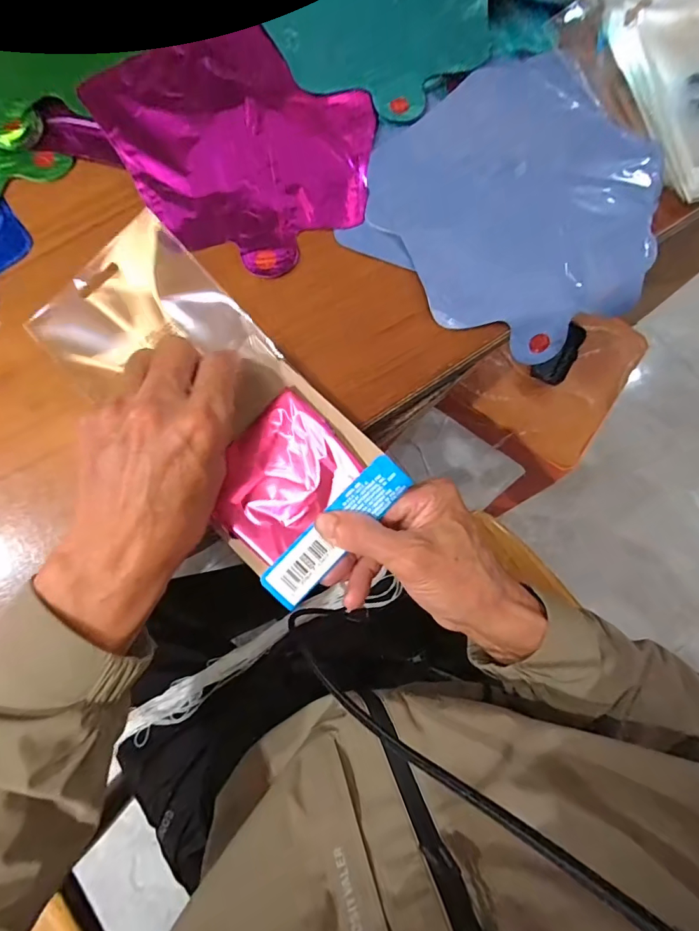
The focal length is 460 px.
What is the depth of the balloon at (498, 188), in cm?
36.9
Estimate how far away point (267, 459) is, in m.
0.29
